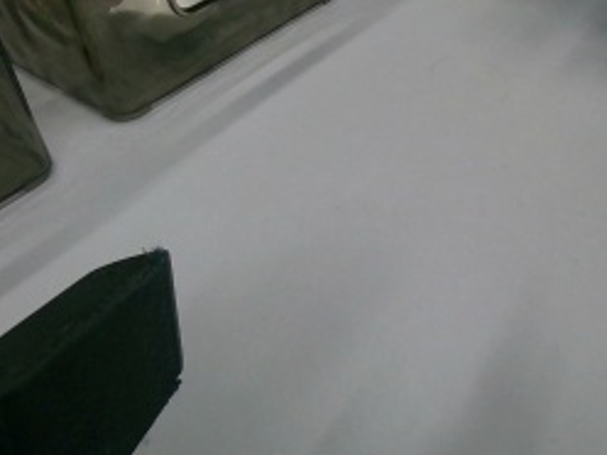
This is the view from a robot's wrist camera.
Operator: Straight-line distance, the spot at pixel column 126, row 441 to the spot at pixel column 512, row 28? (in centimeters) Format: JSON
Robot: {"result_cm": 28.5}
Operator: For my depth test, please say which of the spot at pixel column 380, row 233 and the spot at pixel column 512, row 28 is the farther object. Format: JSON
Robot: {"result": "spot at pixel column 512, row 28"}
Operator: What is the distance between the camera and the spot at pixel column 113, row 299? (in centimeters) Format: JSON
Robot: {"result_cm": 7.5}
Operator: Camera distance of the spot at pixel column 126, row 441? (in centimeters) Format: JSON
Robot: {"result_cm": 8.0}
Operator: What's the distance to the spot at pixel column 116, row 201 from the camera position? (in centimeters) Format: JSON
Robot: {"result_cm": 19.6}
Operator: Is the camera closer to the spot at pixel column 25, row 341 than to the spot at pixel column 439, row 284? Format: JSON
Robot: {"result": true}
